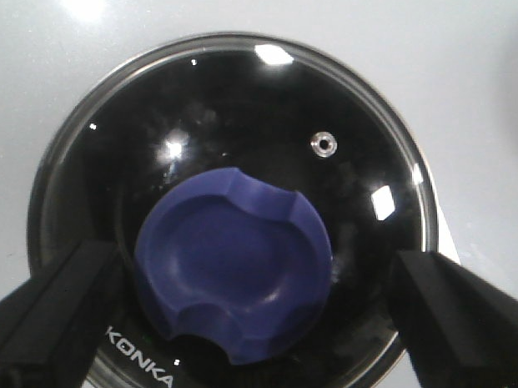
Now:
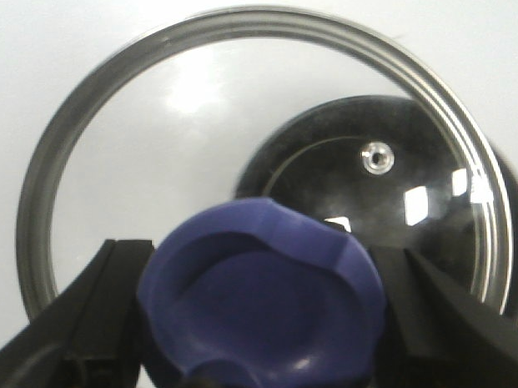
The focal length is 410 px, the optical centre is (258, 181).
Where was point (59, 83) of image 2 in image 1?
out of view
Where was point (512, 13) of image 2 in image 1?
out of view
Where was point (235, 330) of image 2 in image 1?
moved
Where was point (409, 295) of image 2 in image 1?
on the gripper
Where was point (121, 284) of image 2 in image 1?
on the gripper
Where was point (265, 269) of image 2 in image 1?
moved
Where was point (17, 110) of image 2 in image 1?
out of view
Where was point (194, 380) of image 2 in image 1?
on the gripper
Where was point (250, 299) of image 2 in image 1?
moved
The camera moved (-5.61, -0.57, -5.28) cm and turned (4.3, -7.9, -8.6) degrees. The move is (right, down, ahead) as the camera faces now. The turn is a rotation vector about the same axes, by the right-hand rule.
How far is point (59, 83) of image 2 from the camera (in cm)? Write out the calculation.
In image 1: out of view, so can't triangulate
Depth by eye ≈ 32.8 cm
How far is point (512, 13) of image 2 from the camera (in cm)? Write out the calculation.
In image 1: out of view, so can't triangulate
Depth by eye ≈ 29.8 cm
